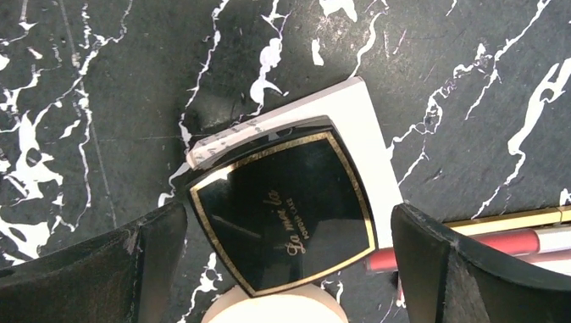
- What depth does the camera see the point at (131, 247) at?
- Around 10.4cm.
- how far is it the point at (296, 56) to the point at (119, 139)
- Around 8.7cm.
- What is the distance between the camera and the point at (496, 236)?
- Around 18.7cm.
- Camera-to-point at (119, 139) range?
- Around 16.8cm.
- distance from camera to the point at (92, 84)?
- Around 15.9cm.
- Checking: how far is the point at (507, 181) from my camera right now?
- Around 18.4cm.
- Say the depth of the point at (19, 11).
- Around 14.8cm.
